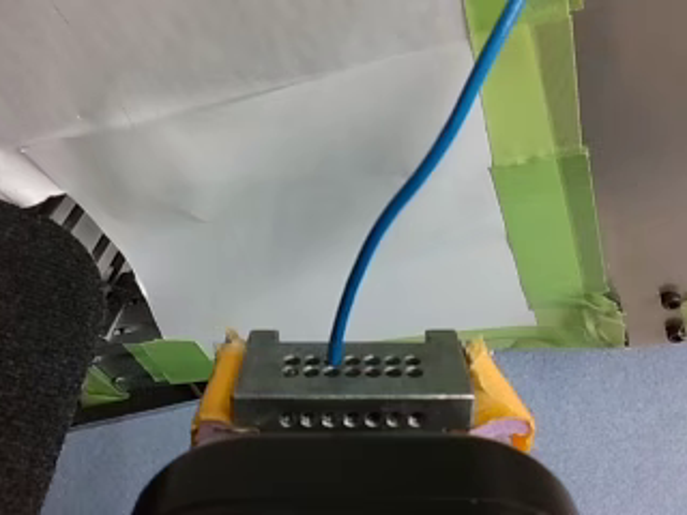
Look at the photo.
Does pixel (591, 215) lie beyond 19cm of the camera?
Yes.
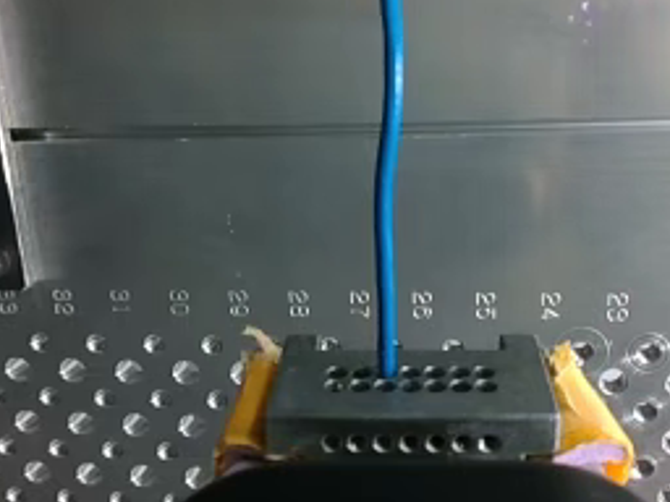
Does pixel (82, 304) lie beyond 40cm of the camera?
No.
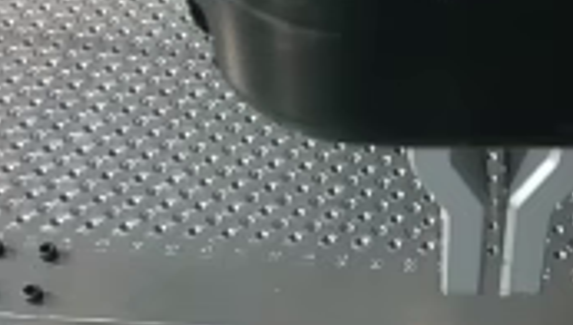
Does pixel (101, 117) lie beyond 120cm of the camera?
No.
